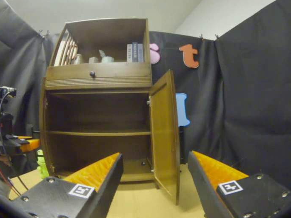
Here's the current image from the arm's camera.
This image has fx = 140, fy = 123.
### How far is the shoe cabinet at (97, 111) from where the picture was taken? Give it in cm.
93 cm

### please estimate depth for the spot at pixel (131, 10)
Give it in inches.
68 in

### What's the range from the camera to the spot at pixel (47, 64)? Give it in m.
0.89 m

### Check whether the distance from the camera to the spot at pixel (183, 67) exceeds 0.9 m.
yes

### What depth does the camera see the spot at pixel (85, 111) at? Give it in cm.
91 cm

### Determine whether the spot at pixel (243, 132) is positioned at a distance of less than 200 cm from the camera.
yes

